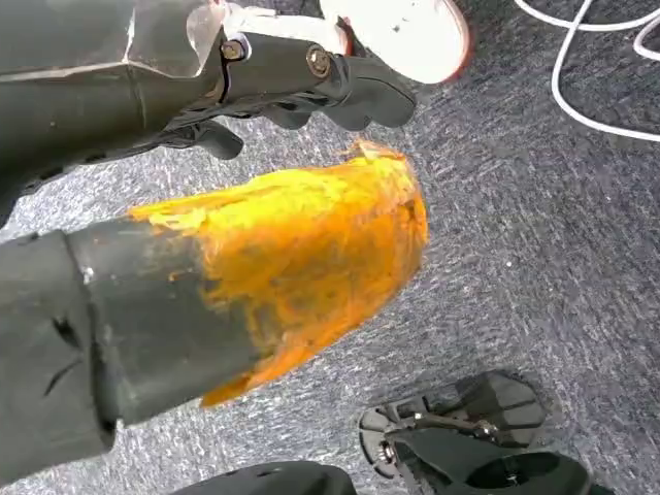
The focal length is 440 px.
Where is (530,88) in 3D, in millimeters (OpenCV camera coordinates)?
(247, -197, 564)

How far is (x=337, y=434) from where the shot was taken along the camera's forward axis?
0.624 metres

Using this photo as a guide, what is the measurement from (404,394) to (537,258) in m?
0.239

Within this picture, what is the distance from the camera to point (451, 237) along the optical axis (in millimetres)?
585

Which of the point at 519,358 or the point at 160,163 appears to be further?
the point at 160,163

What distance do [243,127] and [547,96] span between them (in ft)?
1.456

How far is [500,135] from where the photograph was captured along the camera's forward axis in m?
0.573

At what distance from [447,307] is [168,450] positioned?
1.762 feet

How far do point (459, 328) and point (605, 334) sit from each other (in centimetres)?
15.6

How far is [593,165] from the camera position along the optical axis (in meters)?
0.531

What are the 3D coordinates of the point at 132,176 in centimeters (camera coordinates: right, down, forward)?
(-38.2, -13.7, 82.6)

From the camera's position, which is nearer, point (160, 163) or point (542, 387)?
point (542, 387)

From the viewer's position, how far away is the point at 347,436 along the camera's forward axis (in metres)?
0.618

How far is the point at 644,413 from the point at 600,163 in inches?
10.89

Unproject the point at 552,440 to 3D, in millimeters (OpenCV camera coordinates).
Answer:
(253, 222, 521)

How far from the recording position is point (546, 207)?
0.545 meters

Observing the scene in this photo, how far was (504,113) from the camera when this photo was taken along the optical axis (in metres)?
0.573

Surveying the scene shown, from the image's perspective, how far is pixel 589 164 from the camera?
53.3cm

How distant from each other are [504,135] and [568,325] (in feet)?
0.790

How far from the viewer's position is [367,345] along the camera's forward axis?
0.617 metres
